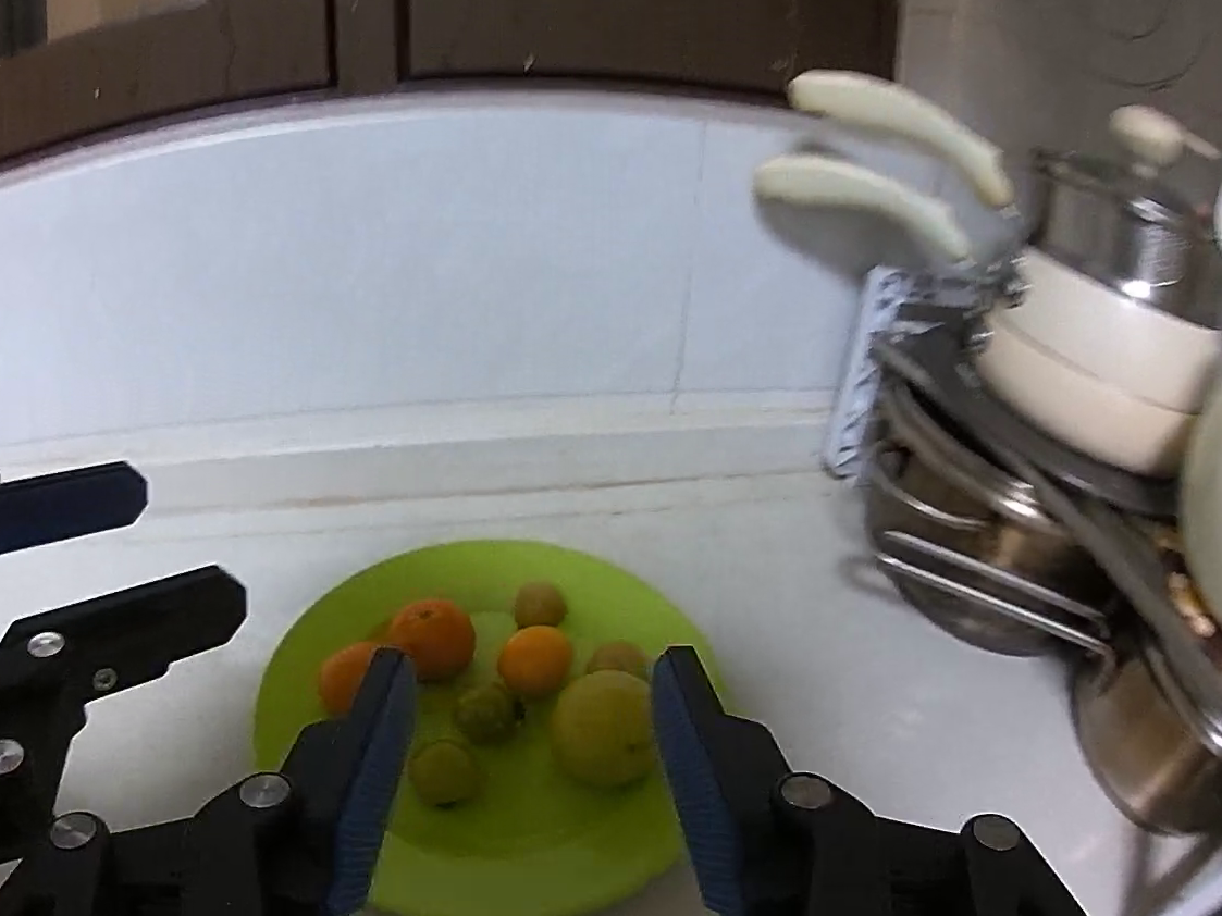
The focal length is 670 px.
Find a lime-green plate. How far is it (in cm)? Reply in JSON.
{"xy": [544, 846], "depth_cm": 24.1}
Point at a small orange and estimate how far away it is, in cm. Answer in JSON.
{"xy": [429, 630], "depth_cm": 30.1}
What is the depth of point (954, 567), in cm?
29.0
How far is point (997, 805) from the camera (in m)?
0.24
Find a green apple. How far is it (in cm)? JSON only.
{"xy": [599, 729], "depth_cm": 25.1}
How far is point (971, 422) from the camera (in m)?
0.30
